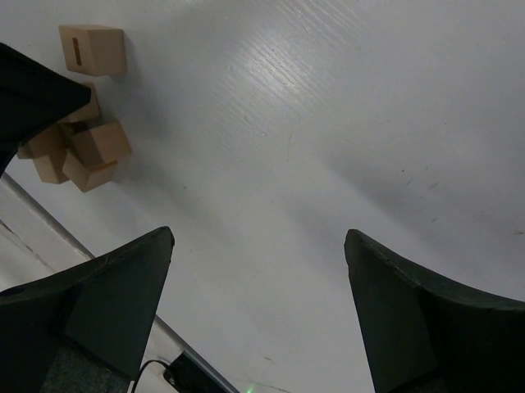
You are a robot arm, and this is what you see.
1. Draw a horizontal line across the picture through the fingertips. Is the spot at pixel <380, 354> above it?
No.
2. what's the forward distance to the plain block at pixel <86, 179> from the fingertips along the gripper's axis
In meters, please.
0.110 m.
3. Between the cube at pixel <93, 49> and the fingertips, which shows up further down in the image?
The fingertips.
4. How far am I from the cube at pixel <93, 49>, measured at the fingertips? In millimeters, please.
approx 181 mm
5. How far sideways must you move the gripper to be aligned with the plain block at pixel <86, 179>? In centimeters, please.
15.8 cm left.
